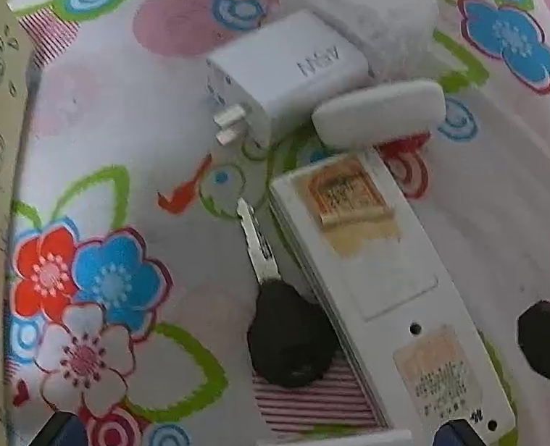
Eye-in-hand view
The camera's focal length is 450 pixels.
Question: Which is the closer of the two, the point at (x=418, y=210) or the point at (x=44, y=405)? Answer in JSON.
Answer: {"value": "point at (x=44, y=405)"}

Question: Under 10 cm from the camera, the point at (x=469, y=10)? Answer in JSON.
Answer: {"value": false}

Question: What's the camera depth reading for the point at (x=301, y=26)? Give it in centimetres. A rough figure will do. Answer in JSON.
Answer: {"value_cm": 19}

Question: Depth to the point at (x=22, y=120), please. Give it in centimetres. A rough figure will do. Answer in JSON.
Answer: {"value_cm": 18}

